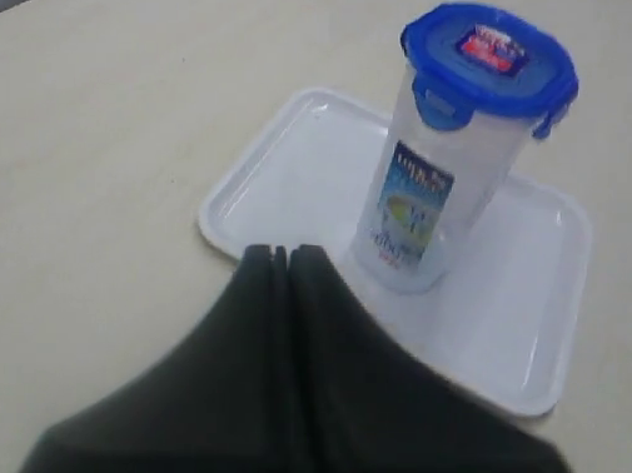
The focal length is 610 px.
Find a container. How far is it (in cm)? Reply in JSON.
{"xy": [489, 83], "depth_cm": 30.7}
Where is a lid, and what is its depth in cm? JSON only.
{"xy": [478, 58], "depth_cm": 32.1}
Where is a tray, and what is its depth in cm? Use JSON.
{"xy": [492, 327], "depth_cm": 41.0}
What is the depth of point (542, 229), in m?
0.475
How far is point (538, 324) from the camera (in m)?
0.416
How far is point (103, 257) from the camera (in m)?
0.401
